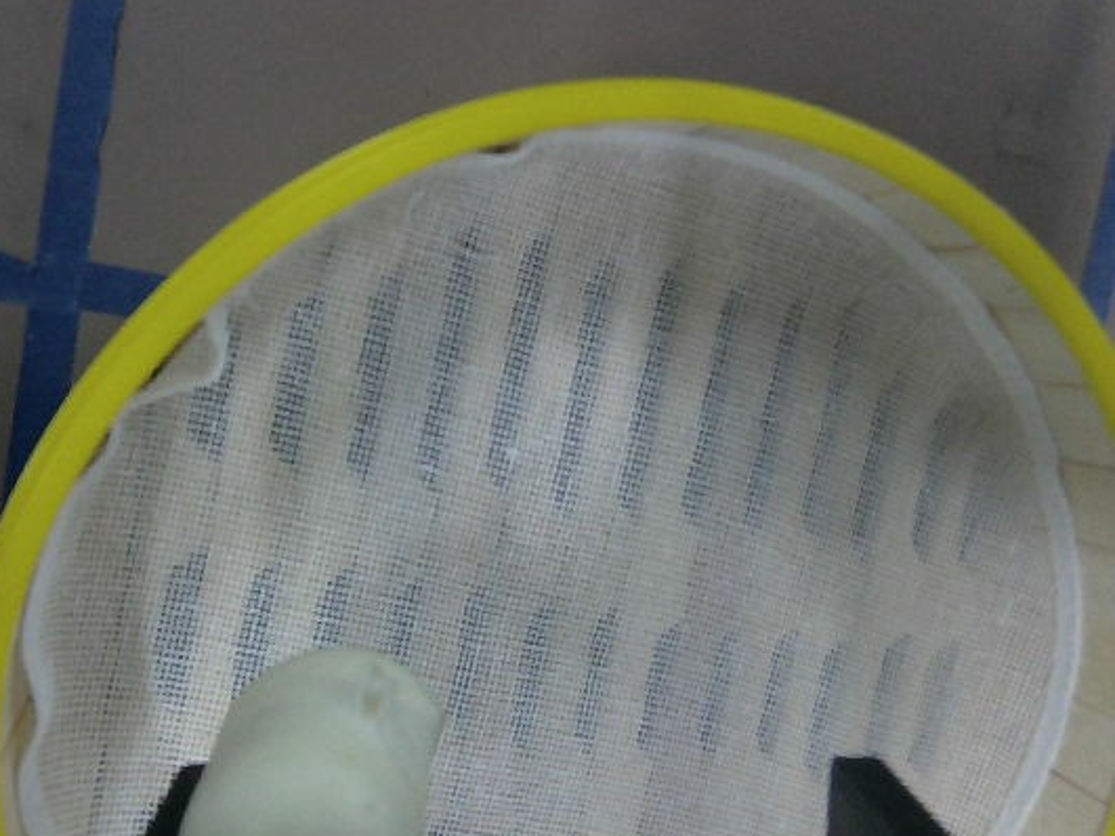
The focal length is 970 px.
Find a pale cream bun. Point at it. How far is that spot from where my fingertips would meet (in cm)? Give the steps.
Where the fingertips would meet: pixel (523, 782), depth ≈ 16.0 cm
Pale cream bun: pixel (313, 788), depth ≈ 12.2 cm
Ahead = object depth − fingertip depth = 12.2 − 16.0 = -3.8 cm
Right of the fingertips ≈ -2.9 cm
Down from the fingertips ≈ -1.3 cm
Total distance = √(ahead² + right² + down²) = √((-3.8)² + (-2.9)² + (-1.3)²) = 5.0 cm
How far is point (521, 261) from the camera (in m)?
0.19
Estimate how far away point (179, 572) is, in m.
0.18
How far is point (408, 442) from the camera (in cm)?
19.3
